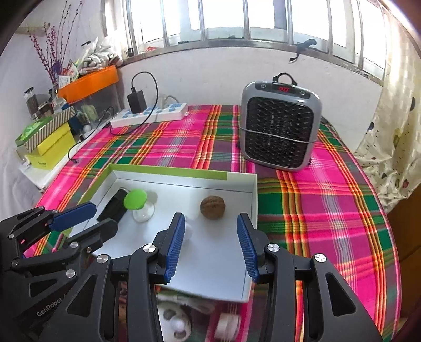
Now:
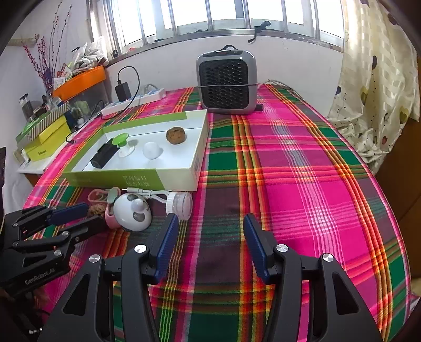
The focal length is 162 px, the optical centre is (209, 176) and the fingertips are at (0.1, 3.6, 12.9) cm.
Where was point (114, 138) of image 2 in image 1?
[127, 193]
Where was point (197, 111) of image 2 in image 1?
[243, 172]
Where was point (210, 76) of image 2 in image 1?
[261, 118]
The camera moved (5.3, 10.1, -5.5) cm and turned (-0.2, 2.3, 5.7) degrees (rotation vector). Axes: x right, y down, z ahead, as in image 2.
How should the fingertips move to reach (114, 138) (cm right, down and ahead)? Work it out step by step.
In image 1: (127, 193)
Lens distortion: too large to triangulate
Depth by eye ~ 24.3 cm
Right of the camera ~ -16.6 cm
Down from the camera ~ -6.7 cm
Offset = (right, down, depth) - fingertips = (-16.6, -6.7, 24.3) - (0.1, 3.6, 12.9) = (-16.7, -10.3, 11.4) cm
Between the fingers? no
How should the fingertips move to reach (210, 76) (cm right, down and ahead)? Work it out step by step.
In image 1: (261, 118)
Lens distortion: too large to triangulate
Depth by eye ~ 26.1 cm
Right of the camera ~ 0.2 cm
Down from the camera ~ -18.7 cm
Offset = (right, down, depth) - fingertips = (0.2, -18.7, 26.1) - (0.1, 3.6, 12.9) = (0.1, -22.3, 13.2) cm
Between the fingers? no
